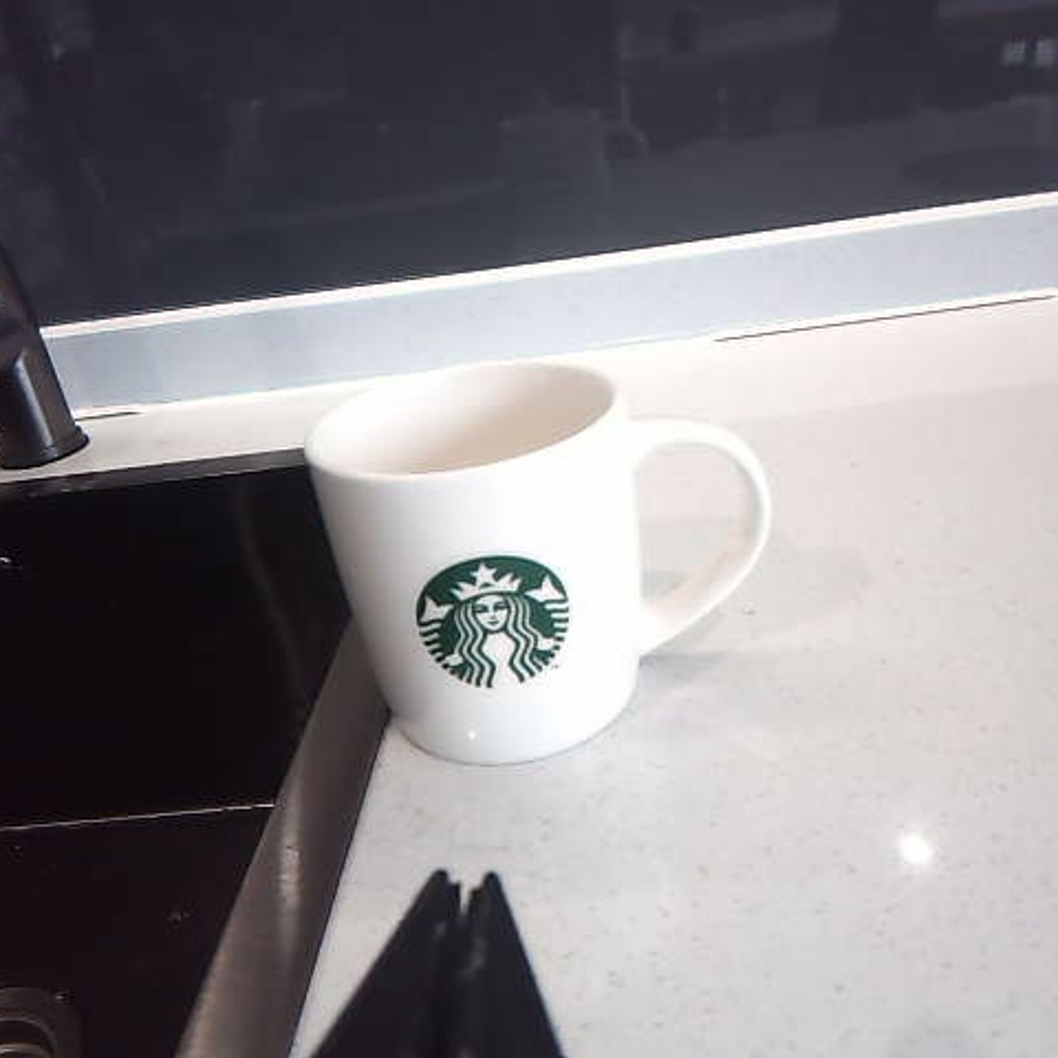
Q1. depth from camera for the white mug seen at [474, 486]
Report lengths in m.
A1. 0.235 m, roughly.

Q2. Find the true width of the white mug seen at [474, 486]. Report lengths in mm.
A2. Maybe 118 mm.

